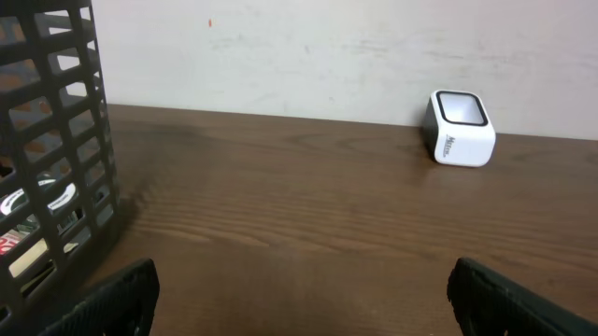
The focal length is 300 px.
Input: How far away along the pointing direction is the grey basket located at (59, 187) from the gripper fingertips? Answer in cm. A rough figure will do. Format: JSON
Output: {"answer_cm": 11}
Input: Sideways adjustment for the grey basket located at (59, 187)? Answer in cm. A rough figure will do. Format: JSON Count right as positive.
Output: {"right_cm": -17}
